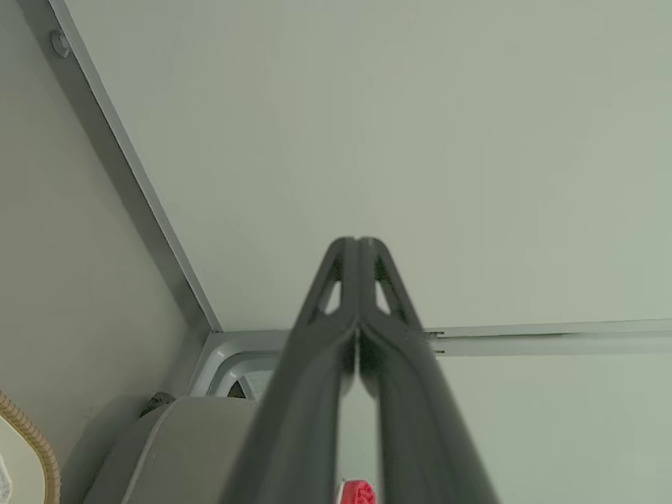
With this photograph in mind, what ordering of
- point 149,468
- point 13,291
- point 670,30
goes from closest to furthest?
point 670,30 → point 13,291 → point 149,468

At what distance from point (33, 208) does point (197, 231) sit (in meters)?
0.232

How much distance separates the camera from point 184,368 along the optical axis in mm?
921

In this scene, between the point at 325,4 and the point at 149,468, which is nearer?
the point at 325,4

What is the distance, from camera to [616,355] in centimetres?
82.4

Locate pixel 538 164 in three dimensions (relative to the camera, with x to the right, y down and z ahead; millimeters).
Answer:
(269, -116, 618)

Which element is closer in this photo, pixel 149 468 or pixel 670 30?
pixel 670 30

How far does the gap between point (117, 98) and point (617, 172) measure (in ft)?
2.210

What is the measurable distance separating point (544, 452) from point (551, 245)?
56.3 cm

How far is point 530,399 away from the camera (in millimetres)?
925

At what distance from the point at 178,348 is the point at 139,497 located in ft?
1.052

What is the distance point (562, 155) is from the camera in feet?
1.988

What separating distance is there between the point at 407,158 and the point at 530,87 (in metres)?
0.173

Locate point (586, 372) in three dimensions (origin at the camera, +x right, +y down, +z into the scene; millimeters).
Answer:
(454, 218, 861)

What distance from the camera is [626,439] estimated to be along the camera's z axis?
962 millimetres

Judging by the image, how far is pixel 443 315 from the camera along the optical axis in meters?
0.817

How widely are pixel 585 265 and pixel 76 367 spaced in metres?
0.747

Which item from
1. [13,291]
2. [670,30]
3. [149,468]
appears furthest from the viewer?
[149,468]

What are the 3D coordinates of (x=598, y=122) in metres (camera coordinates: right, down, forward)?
(0.325, -0.160, 0.571)

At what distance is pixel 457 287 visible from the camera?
2.540ft

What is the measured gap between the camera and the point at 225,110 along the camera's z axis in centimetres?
62.5

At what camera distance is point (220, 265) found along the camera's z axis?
2.641ft

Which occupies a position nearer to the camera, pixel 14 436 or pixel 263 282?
pixel 14 436
